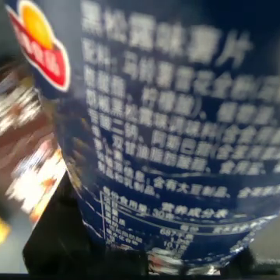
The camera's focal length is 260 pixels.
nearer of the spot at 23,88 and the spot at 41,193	the spot at 41,193
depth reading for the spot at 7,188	256 mm
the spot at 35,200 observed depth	300 mm
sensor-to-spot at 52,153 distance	265 mm
